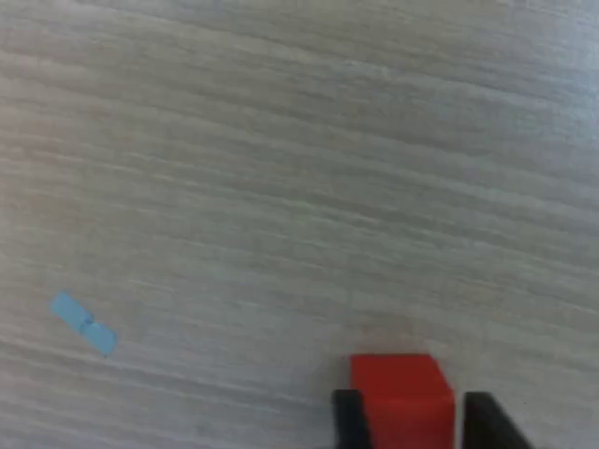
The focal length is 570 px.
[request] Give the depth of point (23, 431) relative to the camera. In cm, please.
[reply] About 18.8 cm from the camera.
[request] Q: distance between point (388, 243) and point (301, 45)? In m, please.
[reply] About 0.062 m.
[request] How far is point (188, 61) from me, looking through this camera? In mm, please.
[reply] Around 158 mm.
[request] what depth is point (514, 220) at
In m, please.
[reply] Somewhere near 0.166 m.
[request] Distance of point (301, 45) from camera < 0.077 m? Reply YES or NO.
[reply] NO
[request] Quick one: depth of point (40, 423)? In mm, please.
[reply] I'd say 187 mm.
